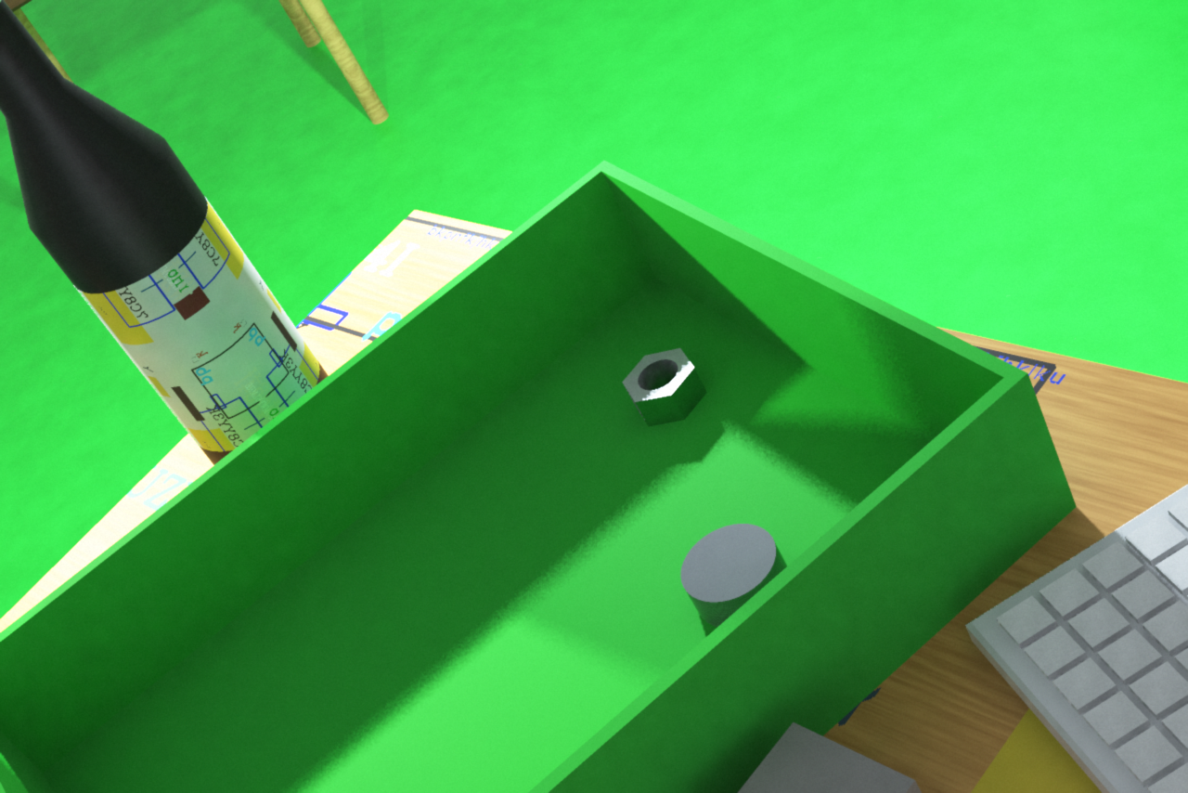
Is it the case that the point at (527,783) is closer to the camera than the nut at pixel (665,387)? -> Yes
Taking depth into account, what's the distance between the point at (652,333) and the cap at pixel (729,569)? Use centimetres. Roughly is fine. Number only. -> 20
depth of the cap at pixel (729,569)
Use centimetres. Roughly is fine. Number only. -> 74
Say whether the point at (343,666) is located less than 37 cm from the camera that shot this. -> No
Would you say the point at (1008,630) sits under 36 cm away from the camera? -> No
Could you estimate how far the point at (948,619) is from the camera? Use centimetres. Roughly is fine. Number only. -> 70
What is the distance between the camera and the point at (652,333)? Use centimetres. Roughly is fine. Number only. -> 91
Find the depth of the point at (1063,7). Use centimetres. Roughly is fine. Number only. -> 220
